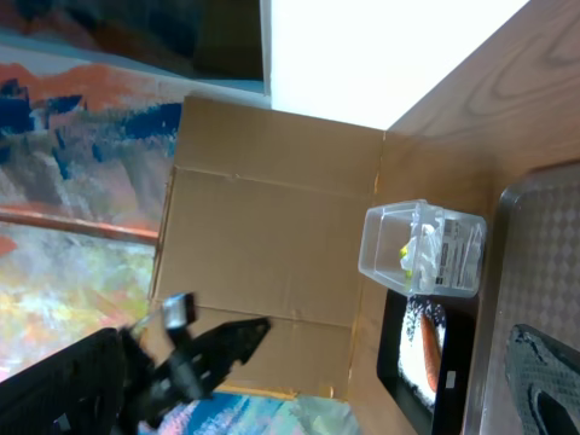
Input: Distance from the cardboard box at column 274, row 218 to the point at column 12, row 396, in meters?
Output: 1.093 meters or so.
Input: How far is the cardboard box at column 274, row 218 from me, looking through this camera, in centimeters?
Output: 115.7 centimeters from the camera.
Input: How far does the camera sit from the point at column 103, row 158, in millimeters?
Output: It's about 1146 millimeters away.
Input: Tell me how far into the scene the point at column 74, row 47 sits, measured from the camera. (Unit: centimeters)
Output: It's about 115.7 centimeters away.
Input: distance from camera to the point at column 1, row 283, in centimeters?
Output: 112.4 centimeters, roughly.
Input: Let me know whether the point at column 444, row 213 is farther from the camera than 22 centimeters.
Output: Yes.
